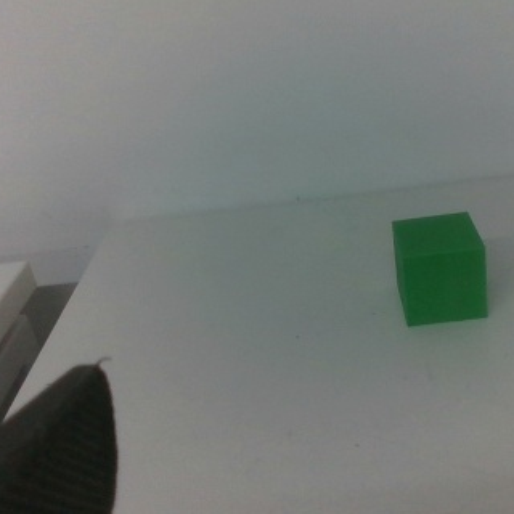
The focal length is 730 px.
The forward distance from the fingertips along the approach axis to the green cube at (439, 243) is 314 mm.
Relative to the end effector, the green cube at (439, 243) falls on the right.
